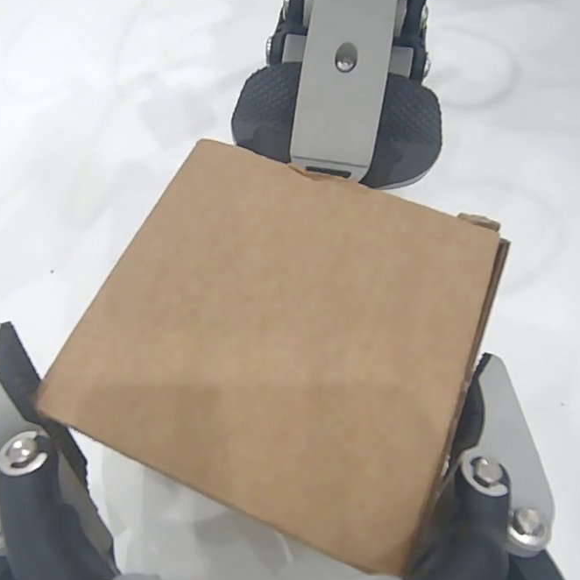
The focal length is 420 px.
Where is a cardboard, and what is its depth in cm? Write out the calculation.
Location: (278, 344)
Edge pixels: (124, 254), (458, 410)
Apparent size = sqrt((458 - 124)^2 + (410 - 254)^2) = 369 px
True size: about 8.6 cm
Distance = focal length * true size / apparent size = 420 * 8.6 / 369 = 9.8 cm
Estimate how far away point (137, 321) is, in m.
0.095
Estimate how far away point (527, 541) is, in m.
0.075
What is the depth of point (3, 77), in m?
0.252
